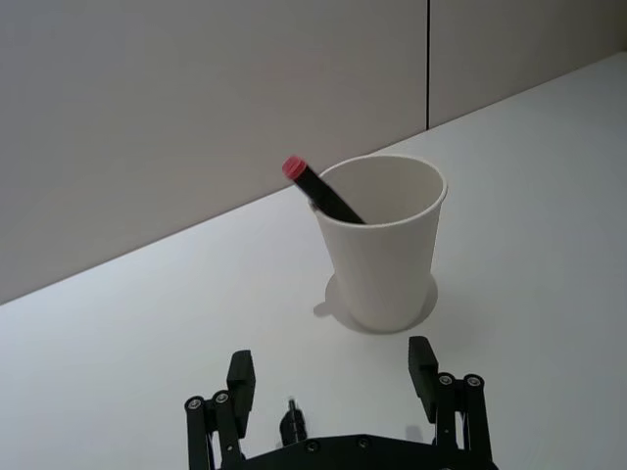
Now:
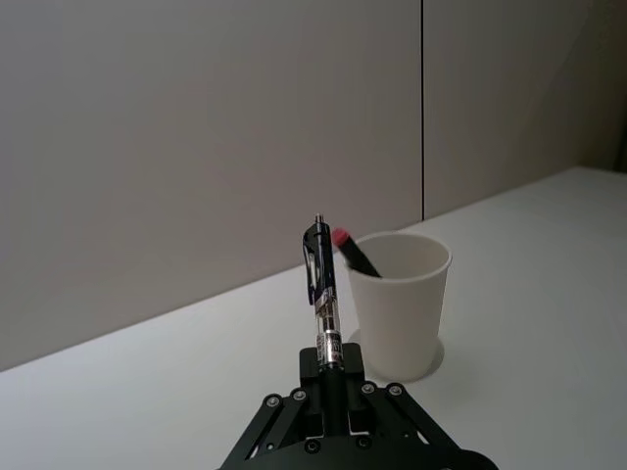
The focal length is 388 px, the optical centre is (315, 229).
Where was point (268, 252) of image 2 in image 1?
[245, 178]
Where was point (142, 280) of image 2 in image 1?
[100, 221]
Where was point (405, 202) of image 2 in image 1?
[404, 110]
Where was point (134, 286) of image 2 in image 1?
[92, 228]
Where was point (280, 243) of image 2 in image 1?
[257, 167]
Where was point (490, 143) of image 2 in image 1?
[510, 29]
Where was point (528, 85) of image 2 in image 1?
out of view
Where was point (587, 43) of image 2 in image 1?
out of view
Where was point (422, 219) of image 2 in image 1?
[426, 128]
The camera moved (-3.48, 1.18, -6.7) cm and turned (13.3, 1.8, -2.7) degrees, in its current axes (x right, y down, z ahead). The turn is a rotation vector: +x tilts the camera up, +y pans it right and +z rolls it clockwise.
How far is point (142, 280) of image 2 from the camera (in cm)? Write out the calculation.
Same point in image 1: (100, 221)
Lens distortion: small
Without the rotation = (100, 221) rotated by (-13.3, -1.8, 2.7) degrees = (78, 302)
Disparity in x = 78 − 142 = -64 px
Pixels from centre = 78 − 315 = -237 px
Depth = (focal length × move right − pixels from centre × move ahead) / disparity = (388 × (-3.48) − (-237) × (-6.7)) / (-64) = (-1350.24 − 1587.9) / (-64) = -2938.14 / (-64) = 45.9 cm
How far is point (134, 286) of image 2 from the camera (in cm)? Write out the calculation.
Same point in image 1: (92, 228)
Lens distortion: small
Without the rotation = (92, 228) rotated by (-13.3, -1.8, 2.7) degrees = (68, 309)
Disparity in x = 68 − 134 = -66 px
Pixels from centre = 68 − 315 = -247 px
Depth = (focal length × move right − pixels from centre × move ahead) / disparity = (388 × (-3.48) − (-247) × (-6.7)) / (-66) = (-1350.24 − 1654.9) / (-66) = -3005.14 / (-66) = 45.5 cm
